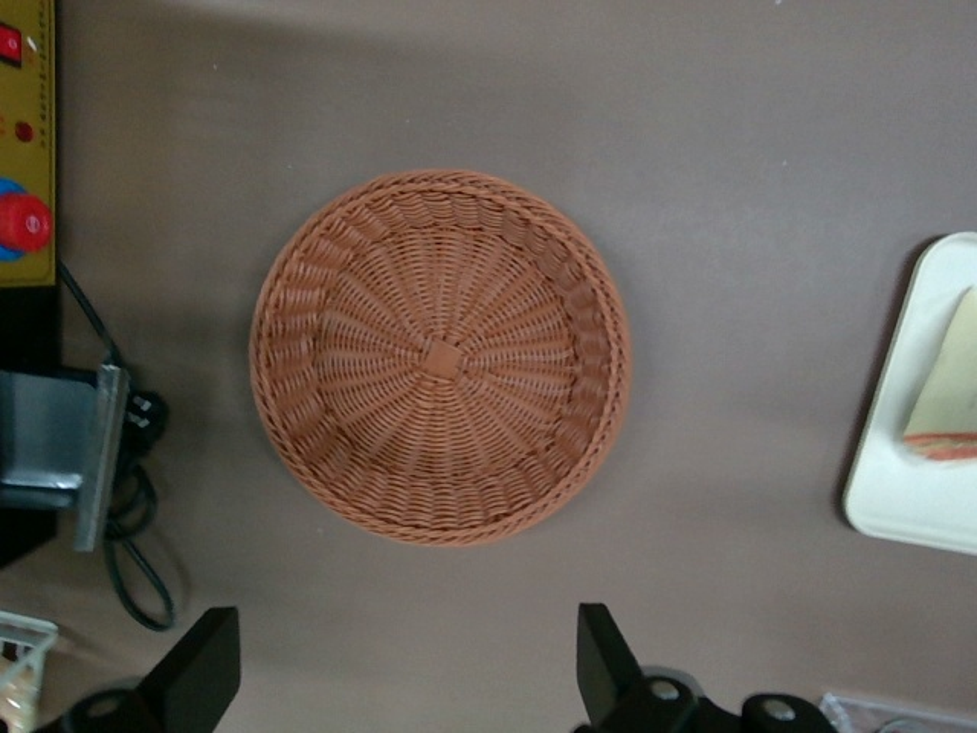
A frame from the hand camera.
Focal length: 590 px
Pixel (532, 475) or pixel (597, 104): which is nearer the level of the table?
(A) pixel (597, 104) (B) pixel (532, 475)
A
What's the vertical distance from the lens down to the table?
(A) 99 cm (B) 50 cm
B
